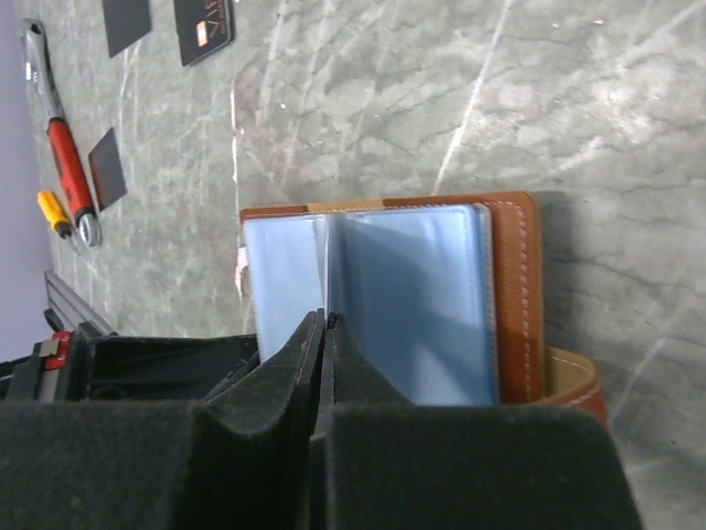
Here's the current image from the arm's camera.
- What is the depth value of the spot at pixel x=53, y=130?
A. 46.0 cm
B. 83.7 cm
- A.
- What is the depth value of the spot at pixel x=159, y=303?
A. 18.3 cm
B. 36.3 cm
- B.
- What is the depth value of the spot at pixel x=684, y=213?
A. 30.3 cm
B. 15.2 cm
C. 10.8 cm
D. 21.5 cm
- C.
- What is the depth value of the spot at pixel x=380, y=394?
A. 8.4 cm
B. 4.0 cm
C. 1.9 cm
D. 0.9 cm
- A.
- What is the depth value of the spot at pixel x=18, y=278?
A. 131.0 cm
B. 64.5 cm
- B.
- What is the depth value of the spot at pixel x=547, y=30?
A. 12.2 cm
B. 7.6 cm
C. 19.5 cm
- A.
